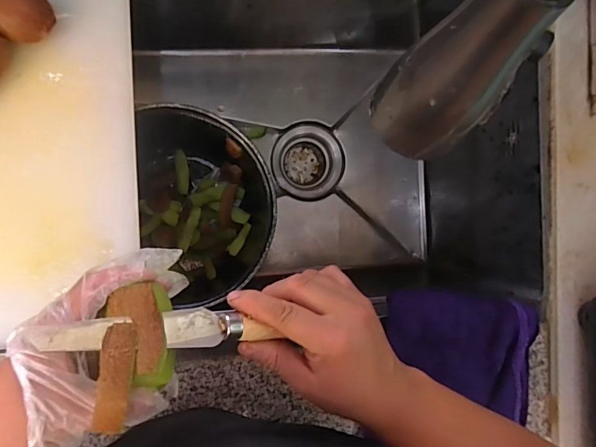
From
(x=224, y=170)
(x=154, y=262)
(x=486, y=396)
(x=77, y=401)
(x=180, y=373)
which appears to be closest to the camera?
(x=77, y=401)

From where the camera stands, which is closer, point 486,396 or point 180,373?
point 180,373

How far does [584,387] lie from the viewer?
495 millimetres

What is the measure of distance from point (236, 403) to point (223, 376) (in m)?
0.031

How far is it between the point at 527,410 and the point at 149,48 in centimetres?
67.0

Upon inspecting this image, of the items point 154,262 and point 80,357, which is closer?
point 80,357

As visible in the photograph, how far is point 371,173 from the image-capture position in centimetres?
71.3

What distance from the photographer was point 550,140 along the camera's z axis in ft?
1.605

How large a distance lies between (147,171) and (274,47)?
0.858 feet

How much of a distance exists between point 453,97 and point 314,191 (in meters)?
0.492

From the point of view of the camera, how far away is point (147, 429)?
1.173 feet

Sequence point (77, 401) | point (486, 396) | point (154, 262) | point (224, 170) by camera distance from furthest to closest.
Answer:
point (224, 170) → point (486, 396) → point (154, 262) → point (77, 401)

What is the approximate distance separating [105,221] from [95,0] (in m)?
0.231

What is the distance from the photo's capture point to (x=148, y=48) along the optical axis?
0.605 metres

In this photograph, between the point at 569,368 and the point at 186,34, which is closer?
the point at 569,368

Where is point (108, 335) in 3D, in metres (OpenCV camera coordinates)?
(-0.109, 0.064, 0.237)

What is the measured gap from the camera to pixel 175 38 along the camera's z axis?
0.606m

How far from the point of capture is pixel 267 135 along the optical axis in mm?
657

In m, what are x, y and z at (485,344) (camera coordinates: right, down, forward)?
(0.192, 0.126, 0.462)

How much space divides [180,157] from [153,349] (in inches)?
16.83

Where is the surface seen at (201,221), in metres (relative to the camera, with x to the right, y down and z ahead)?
(-0.141, -0.002, 0.616)

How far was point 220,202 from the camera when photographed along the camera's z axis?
2.054ft

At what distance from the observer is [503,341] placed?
46.1cm
